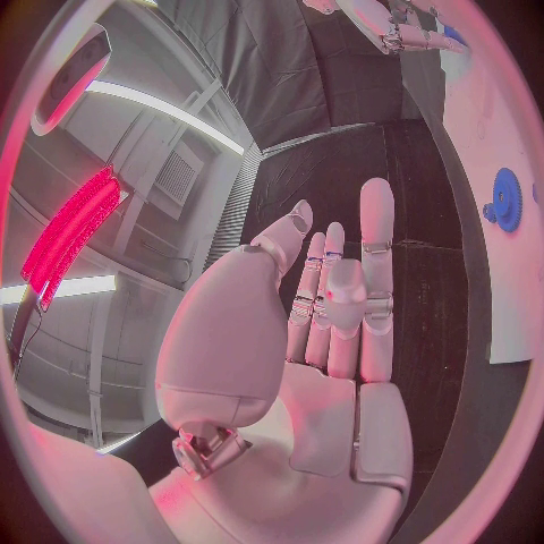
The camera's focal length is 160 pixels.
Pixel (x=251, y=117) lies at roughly 100 cm from the camera.
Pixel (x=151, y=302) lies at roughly 128 cm from the camera.
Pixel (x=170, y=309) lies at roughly 130 cm from the camera.
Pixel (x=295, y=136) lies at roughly 108 cm from the camera.
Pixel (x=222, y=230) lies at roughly 125 cm from the camera.
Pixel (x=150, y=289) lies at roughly 127 cm from the camera.
